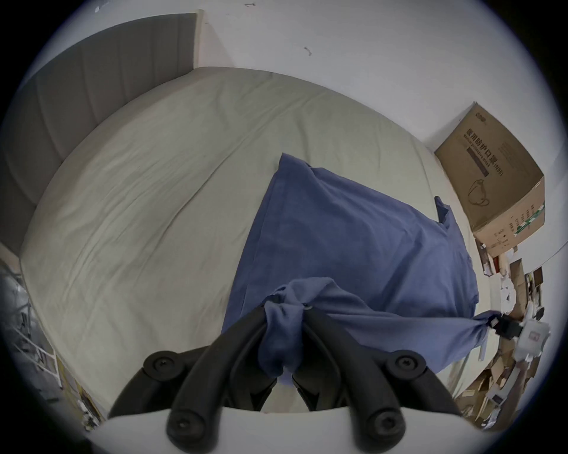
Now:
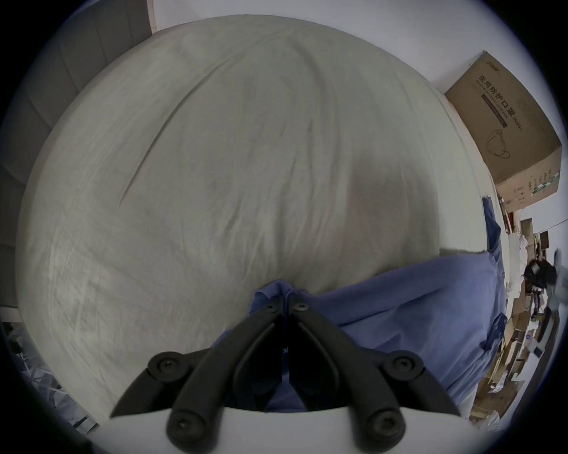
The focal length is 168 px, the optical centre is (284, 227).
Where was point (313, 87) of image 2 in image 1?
[298, 164]
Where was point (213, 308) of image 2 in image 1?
[222, 271]
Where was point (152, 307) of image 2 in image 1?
[188, 266]
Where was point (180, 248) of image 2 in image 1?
[212, 241]
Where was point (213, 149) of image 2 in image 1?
[236, 198]
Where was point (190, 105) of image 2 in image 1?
[225, 166]
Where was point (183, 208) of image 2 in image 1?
[217, 223]
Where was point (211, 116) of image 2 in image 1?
[237, 177]
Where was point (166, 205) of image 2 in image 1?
[208, 219]
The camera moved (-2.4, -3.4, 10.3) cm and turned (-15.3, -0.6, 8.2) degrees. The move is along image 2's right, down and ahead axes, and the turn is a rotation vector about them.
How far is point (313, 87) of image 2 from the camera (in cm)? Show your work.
Same point in image 1: (298, 164)
Lens distortion: too large to triangulate
Estimated depth ≈ 13.5 cm
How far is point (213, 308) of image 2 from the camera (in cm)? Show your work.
Same point in image 1: (222, 271)
Lens distortion: too large to triangulate
Estimated depth ≈ 8.0 cm
